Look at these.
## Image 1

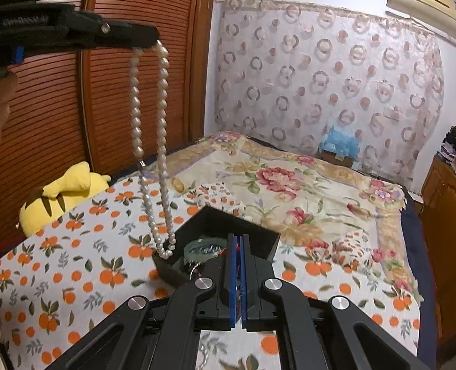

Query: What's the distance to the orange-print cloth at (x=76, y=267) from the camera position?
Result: Close to 27.1 cm.
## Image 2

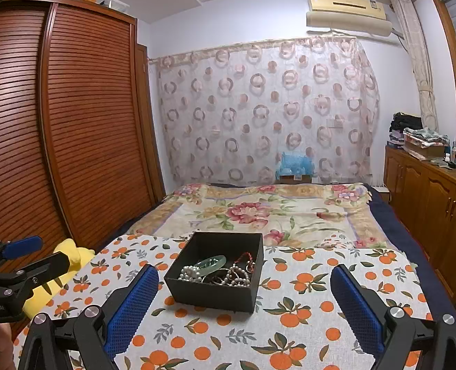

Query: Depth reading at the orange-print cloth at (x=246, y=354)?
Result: It's 19.7 cm away.
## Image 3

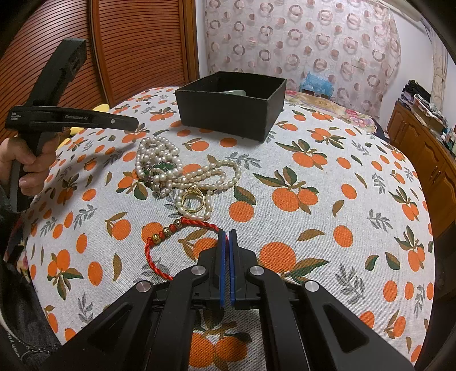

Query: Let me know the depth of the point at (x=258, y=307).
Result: Looks like 6.6 cm.
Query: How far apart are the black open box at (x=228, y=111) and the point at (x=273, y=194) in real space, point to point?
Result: Looks like 11.4 cm.
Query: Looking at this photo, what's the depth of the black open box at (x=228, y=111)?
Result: About 19.7 cm.
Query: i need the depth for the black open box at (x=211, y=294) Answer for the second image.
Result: It's roughly 26.4 cm from the lens.
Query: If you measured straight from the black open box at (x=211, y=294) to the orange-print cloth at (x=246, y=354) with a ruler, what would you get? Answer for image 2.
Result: Close to 9.7 cm.
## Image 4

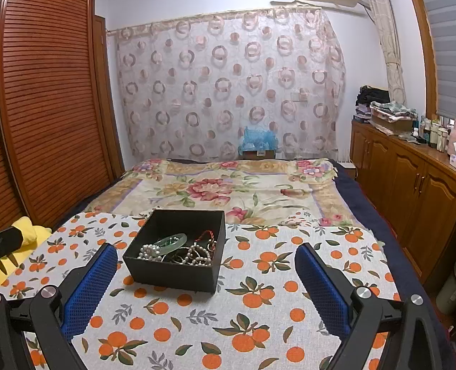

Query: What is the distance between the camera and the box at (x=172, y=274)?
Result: 27.0 cm.
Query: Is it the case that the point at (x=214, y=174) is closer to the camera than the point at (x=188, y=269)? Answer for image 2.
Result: No
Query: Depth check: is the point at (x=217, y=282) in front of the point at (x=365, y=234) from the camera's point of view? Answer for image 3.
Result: Yes
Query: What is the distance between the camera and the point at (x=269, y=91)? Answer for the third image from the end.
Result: Roughly 194.6 cm from the viewpoint.
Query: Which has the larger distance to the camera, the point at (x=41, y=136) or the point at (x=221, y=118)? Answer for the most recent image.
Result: The point at (x=221, y=118), I'd say.
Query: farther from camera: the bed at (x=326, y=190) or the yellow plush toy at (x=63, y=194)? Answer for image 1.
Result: The bed is more distant.
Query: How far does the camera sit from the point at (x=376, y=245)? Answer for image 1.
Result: The point at (x=376, y=245) sits about 70.0 cm away.
